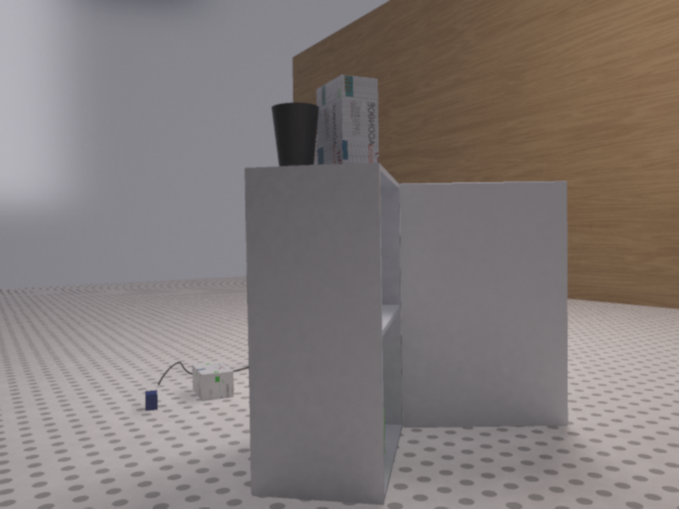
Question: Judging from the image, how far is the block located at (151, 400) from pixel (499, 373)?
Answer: 2.7 feet

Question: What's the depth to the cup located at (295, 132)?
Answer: 3.1 feet

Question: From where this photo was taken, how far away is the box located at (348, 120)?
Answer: 3.1 feet

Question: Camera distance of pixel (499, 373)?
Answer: 4.0 feet

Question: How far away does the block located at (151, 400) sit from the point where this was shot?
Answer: 4.6 feet

